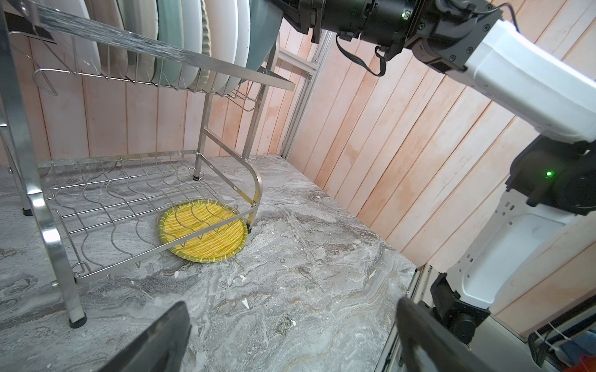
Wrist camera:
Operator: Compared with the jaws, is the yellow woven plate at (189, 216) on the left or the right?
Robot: Left.
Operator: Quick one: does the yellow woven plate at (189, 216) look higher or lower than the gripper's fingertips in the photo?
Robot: Higher.
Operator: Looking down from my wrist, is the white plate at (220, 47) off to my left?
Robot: Yes.
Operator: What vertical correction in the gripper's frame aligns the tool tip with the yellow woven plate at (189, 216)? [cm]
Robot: 16.6cm down.
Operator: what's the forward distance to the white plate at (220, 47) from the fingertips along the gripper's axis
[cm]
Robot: 24.4cm.
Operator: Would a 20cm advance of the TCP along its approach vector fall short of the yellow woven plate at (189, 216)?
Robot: Yes.
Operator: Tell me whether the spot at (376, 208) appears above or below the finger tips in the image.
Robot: Above.
